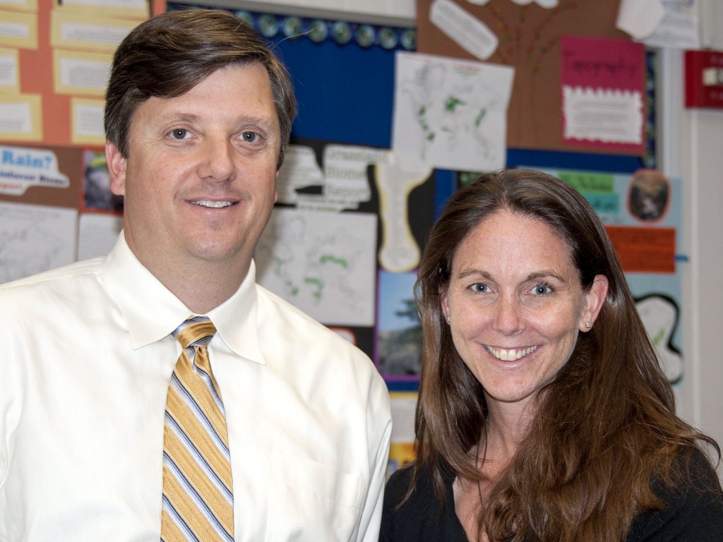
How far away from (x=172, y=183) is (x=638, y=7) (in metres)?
2.10

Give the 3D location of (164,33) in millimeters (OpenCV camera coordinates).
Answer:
(-358, -432, 1481)

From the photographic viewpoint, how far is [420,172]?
2672 mm

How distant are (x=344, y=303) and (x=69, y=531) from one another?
1390 millimetres

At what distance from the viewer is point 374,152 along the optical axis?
8.61 ft

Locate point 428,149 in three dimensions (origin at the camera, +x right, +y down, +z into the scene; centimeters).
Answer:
(22, -40, 268)

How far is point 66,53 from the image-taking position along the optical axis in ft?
7.54

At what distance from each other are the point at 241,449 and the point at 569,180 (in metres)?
1.80

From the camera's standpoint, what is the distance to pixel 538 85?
2805 mm

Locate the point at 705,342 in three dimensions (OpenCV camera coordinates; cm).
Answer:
(125, 26, 296)

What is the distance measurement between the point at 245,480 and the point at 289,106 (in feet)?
2.45

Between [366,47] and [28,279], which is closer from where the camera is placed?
[28,279]

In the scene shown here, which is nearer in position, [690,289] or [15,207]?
[15,207]

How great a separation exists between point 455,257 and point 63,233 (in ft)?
3.89

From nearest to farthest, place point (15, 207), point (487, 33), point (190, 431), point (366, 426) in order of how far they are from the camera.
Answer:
point (190, 431) < point (366, 426) < point (15, 207) < point (487, 33)

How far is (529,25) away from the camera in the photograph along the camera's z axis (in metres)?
2.78

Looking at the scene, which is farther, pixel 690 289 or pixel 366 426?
pixel 690 289

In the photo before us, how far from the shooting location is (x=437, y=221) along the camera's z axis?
180cm

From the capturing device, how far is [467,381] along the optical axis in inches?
73.1

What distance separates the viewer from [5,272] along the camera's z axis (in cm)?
224

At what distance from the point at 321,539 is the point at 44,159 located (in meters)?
1.39

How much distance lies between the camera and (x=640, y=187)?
292cm

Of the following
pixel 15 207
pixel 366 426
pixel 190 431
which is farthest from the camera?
pixel 15 207
